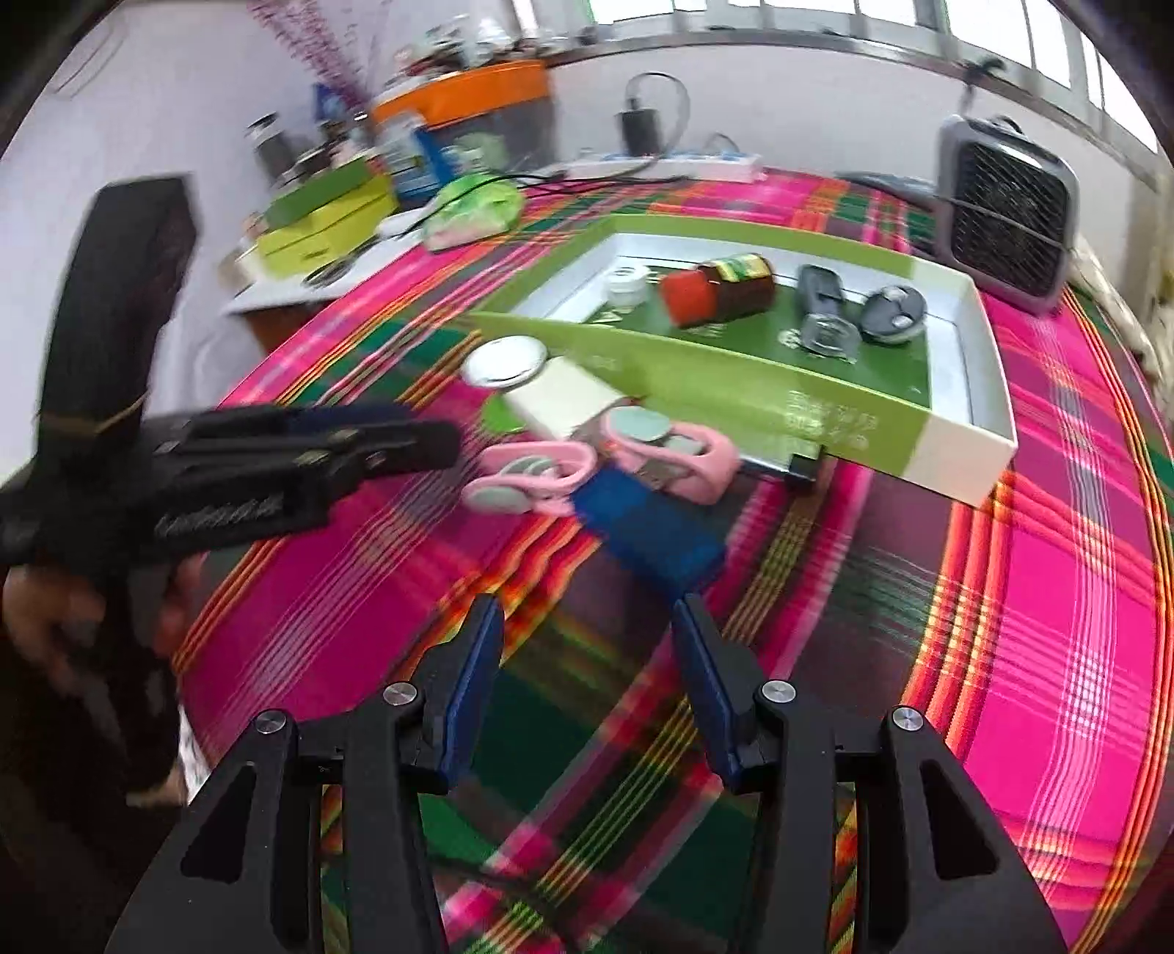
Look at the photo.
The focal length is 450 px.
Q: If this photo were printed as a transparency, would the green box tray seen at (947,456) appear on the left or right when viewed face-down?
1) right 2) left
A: 2) left
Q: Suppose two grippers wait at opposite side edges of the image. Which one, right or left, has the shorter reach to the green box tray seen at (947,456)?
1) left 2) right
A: 2) right
